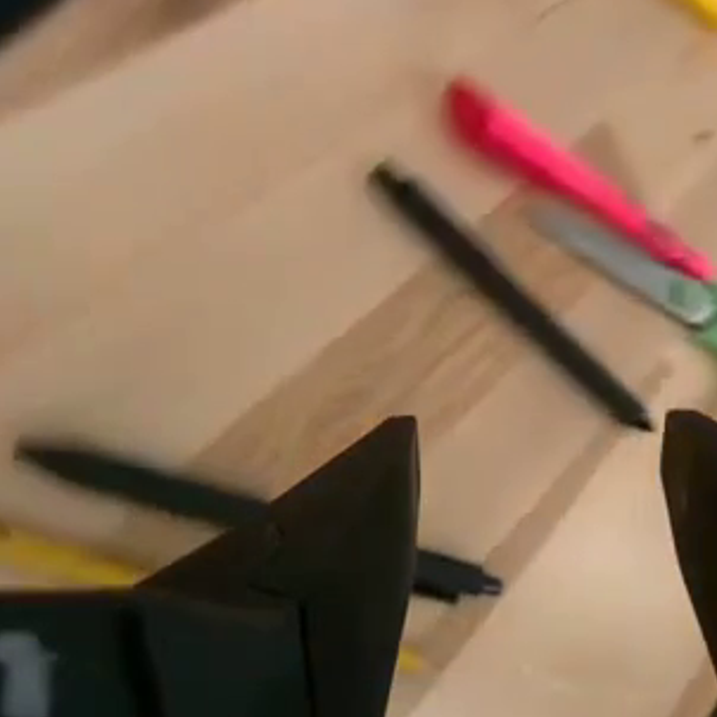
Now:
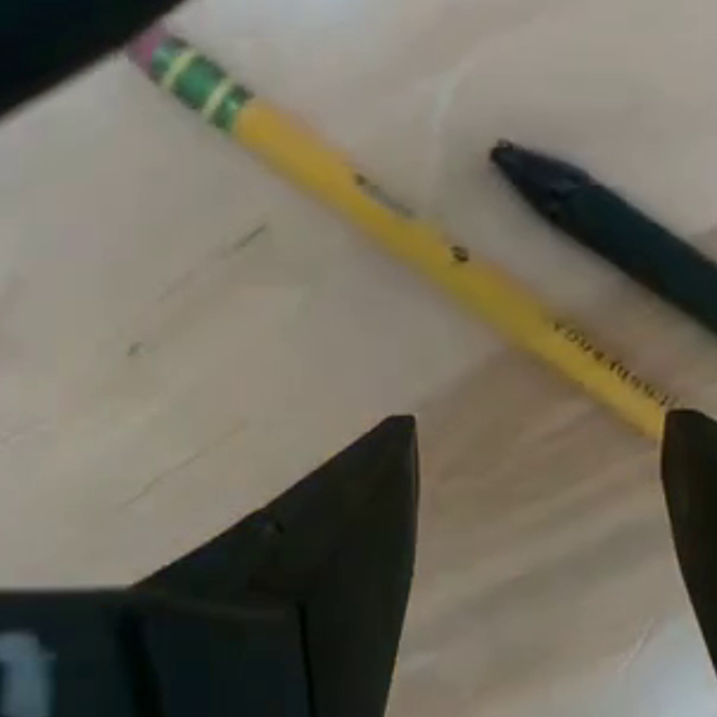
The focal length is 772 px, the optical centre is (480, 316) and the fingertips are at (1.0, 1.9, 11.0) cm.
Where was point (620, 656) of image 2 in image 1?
out of view
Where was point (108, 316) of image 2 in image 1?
out of view
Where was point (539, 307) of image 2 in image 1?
[77, 550]
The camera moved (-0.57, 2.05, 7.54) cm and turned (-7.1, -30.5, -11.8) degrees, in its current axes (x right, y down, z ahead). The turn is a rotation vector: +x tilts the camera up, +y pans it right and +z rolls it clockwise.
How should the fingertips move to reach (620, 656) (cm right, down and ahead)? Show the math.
Same point in image 1: out of view, so can't triangulate
Depth by eye ≈ 14.7 cm
Right of the camera = (x − centre x) × depth ÷ focal length = (620 − 480) × 14.7 ÷ 772 = 2.7 cm
Down from the camera = (y − centre y) × depth ÷ focal length = (656 − 316) × 14.7 ÷ 772 = 6.5 cm
From the fingertips = (right, down, depth) − fingertips = (2.7, 6.5, 14.7) − (1.0, 1.9, 11.0) = (1.7, 4.6, 3.7) cm
If I closed now, would that point be between the fingertips? no
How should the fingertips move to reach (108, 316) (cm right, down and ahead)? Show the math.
Same point in image 1: out of view, so can't triangulate
Depth by eye ≈ 12.4 cm
Right of the camera = (x − centre x) × depth ÷ focal length = (108 − 480) × 12.4 ÷ 772 = -6.0 cm
Down from the camera = (y − centre y) × depth ÷ focal length = (316 − 316) × 12.4 ÷ 772 = 0.0 cm
From the fingertips = (right, down, depth) − fingertips = (-6.0, 0.0, 12.4) − (1.0, 1.9, 11.0) = (-7.0, -1.9, 1.4) cm
If I closed now, would that point be between the fingertips? no
